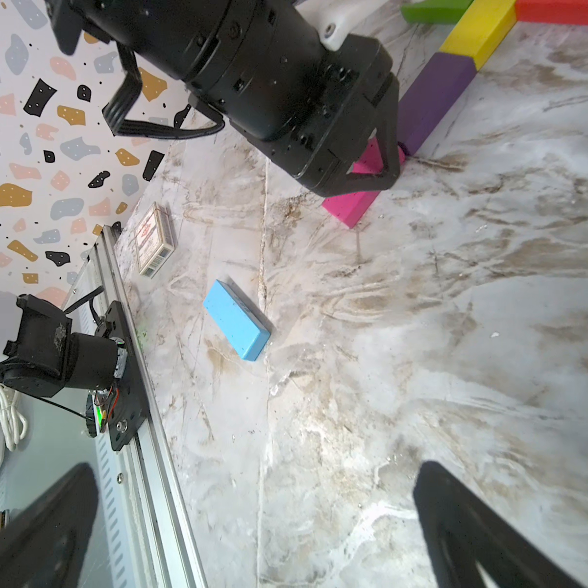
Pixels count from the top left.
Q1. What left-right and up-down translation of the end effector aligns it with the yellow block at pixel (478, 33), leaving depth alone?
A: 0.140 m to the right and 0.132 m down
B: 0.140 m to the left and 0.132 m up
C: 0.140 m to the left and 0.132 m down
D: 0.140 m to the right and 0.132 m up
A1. D: 0.140 m to the right and 0.132 m up

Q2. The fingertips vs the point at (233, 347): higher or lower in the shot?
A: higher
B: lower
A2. B: lower

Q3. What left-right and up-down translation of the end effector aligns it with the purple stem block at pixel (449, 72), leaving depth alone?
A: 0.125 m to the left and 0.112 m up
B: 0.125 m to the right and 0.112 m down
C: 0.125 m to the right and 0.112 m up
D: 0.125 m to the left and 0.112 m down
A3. C: 0.125 m to the right and 0.112 m up

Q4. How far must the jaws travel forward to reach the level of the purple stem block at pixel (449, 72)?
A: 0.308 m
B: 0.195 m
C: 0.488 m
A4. B: 0.195 m

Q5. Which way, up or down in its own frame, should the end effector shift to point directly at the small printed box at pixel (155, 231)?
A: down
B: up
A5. A: down

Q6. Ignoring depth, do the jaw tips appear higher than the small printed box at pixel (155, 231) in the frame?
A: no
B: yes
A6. A: no

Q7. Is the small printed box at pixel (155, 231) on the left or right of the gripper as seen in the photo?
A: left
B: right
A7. A: left

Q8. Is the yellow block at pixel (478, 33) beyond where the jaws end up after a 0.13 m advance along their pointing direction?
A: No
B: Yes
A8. B: Yes

